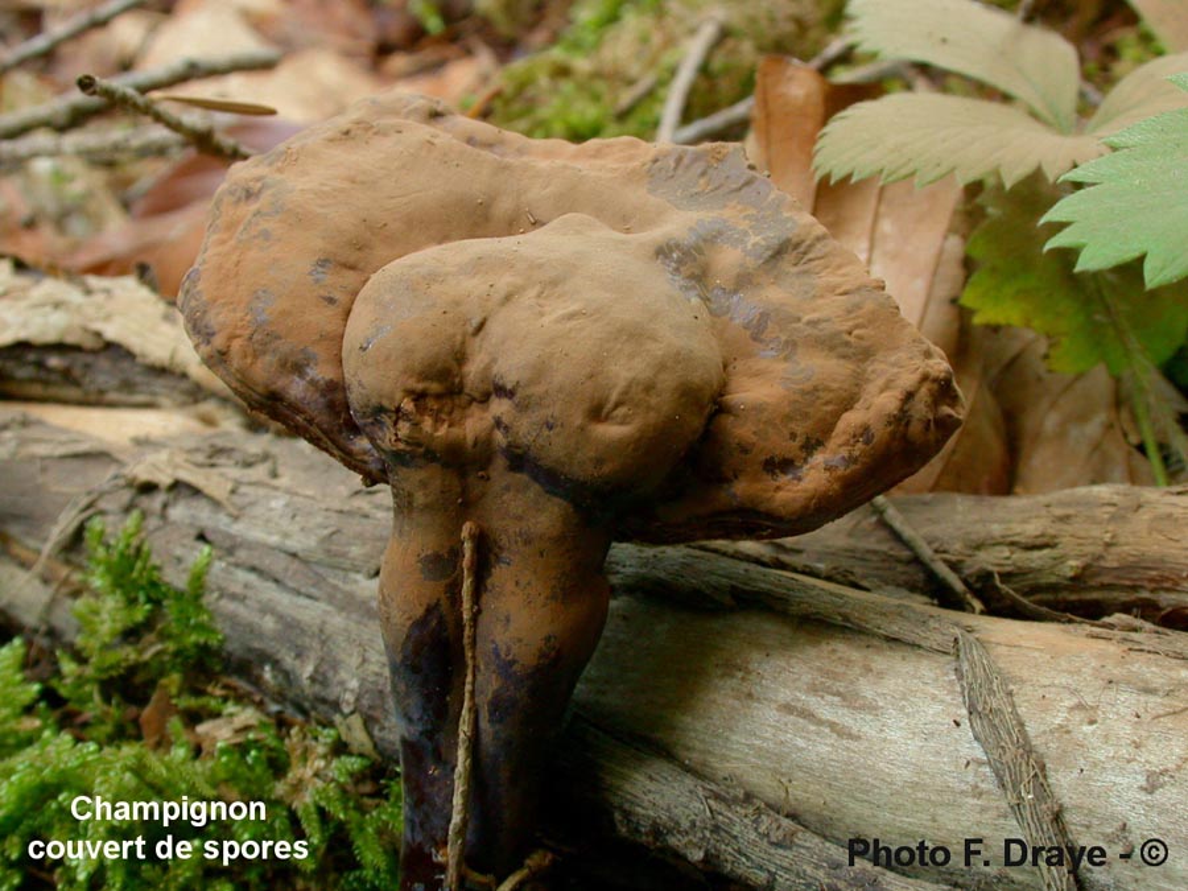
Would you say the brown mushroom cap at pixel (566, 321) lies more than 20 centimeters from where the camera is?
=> no
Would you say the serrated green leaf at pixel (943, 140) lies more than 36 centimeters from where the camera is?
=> no
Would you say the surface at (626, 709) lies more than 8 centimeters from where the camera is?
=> yes
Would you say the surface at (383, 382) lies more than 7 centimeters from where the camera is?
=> yes
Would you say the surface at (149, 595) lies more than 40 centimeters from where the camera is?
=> no
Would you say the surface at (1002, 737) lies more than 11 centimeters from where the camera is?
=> yes
